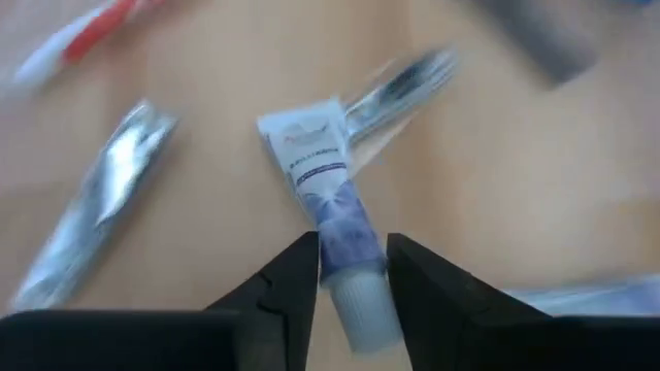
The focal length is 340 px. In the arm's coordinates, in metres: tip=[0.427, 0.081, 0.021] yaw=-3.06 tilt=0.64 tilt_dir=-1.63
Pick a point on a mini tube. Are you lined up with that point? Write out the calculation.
Mini tube: at (335, 210)
Spot straight below the gripper: (360, 243)
Offset right in the image ≈ -0.008 m
Offset up in the image ≈ 0.010 m
Image right, in the arm's axes = (cos(yaw), sin(yaw)) = (cos(-3.06), sin(-3.06)) = (-0.997, -0.082)
Image up, in the arm's axes = (-sin(yaw), cos(yaw)) = (0.082, -0.997)
Move = offset right × image right + offset up × image up = -0.008 × (-0.997, -0.082) + 0.010 × (0.082, -0.997) = (0.009, -0.009) m
Goal = tip + move = (0.427, 0.081) + (0.009, -0.009) = (0.436, 0.072) m
Distance to move = √(0.009² + (-0.009)²) = 0.013 m
Lined up (within 0.02 m)? 0.013 < 0.02, so yes
